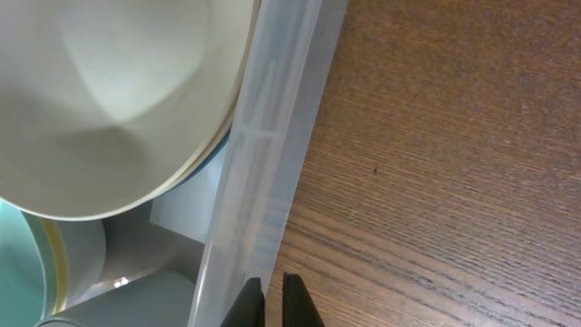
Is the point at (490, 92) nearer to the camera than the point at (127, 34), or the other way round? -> the point at (490, 92)
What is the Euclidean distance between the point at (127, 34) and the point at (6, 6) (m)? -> roughly 0.074 m
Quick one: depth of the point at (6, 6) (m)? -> roughly 0.202 m
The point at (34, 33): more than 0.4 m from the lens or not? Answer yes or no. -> no
